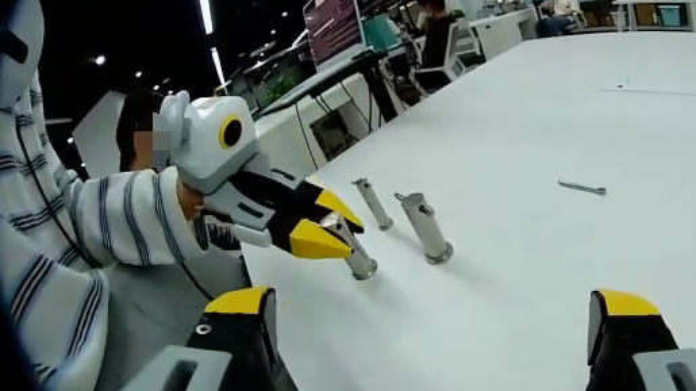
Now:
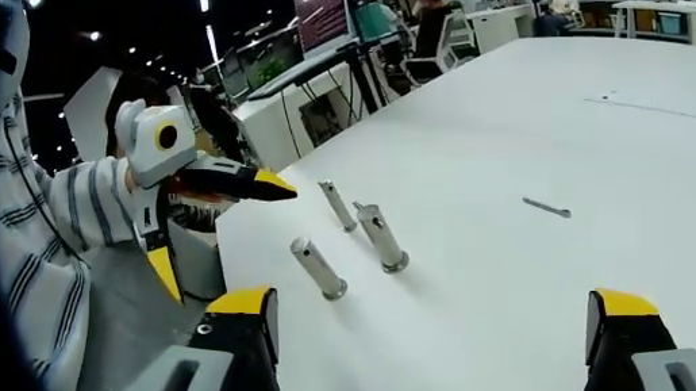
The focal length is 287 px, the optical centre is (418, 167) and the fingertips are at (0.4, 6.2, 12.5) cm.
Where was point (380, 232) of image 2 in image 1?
[426, 219]
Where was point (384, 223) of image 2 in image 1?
[431, 210]
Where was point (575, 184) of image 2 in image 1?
[603, 165]
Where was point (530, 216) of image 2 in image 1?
[566, 198]
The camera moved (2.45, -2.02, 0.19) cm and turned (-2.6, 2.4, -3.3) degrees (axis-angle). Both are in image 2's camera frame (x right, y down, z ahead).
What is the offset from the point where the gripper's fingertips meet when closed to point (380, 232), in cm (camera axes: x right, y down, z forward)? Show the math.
Match in image 1: (426, 219)
Lens distortion: small
Without the rotation = (426, 219) rotated by (2.6, -2.4, 3.3) degrees = (411, 206)
Disparity in x = 411 - 380 = 31 px
Pixels from centre = 411 - 418 = -7 px
Depth = (focal length × move right - pixels from centre × move ahead) / disparity = (287 × 2.45 - (-7) × 0.19) / 31 = (703.15 - (-1.33)) / 31 = 704.48 / 31 = 22.7 cm
Right of the camera = (x - centre x) × depth / focal length = (380 - 418) × 22.7 / 287 = -3.0 cm
Down from the camera = (y - centre y) × depth / focal length = (232 - 167) × 22.7 / 287 = 5.1 cm
From the fingertips = (right, down, depth) - fingertips = (-3.0, 5.1, 22.7) - (0.4, 6.2, 12.5) = (-3.4, -1.1, 10.2) cm
Is that point where the fingertips would close? no
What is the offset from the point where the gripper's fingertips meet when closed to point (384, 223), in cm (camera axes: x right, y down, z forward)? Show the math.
Match in image 1: (431, 210)
Lens distortion: small
Without the rotation = (431, 210) rotated by (2.6, -2.4, 3.3) degrees = (417, 197)
Disparity in x = 417 - 384 = 33 px
Pixels from centre = 417 - 418 = -1 px
Depth = (focal length × move right - pixels from centre × move ahead) / disparity = (287 × 2.45 - (-1) × 0.19) / 33 = (703.15 - (-0.19)) / 33 = 703.34 / 33 = 21.3 cm
Right of the camera = (x - centre x) × depth / focal length = (384 - 418) × 21.3 / 287 = -2.5 cm
Down from the camera = (y - centre y) × depth / focal length = (223 - 167) × 21.3 / 287 = 4.2 cm
From the fingertips = (right, down, depth) - fingertips = (-2.5, 4.2, 21.3) - (0.4, 6.2, 12.5) = (-2.9, -2.0, 8.8) cm
Is that point where the fingertips would close? no
